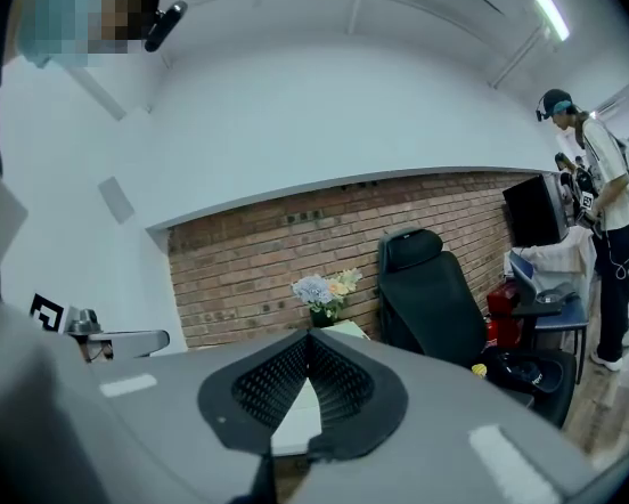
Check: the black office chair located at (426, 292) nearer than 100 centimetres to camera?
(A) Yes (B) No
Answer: (A)
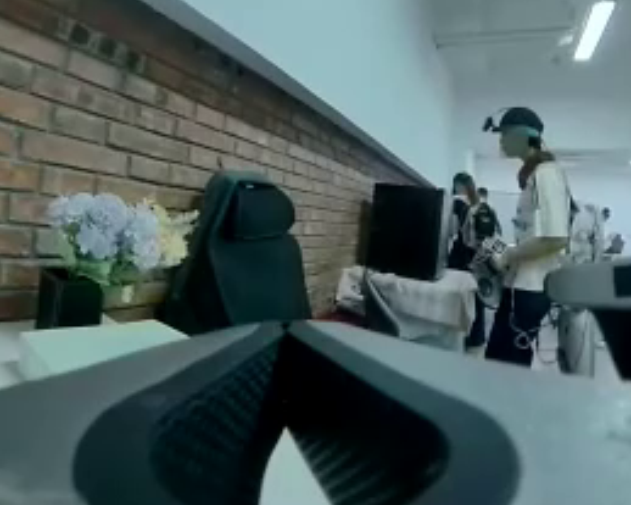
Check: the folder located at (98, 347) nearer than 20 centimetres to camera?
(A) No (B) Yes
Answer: (A)
